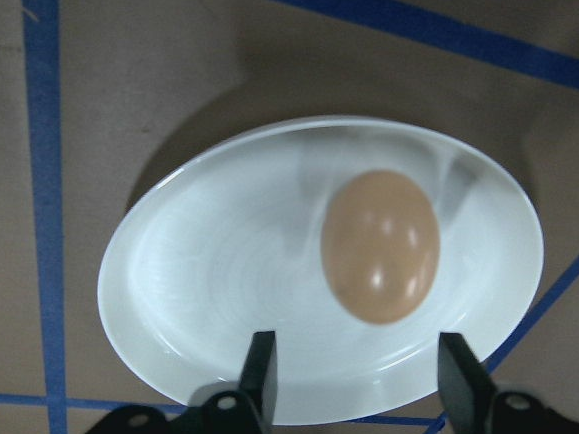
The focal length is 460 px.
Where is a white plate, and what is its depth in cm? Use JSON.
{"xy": [208, 297], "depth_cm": 21.0}
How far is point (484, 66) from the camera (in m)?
0.16
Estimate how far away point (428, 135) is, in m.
0.16
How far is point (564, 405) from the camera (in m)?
0.32
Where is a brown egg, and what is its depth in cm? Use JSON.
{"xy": [380, 247], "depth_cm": 18.3}
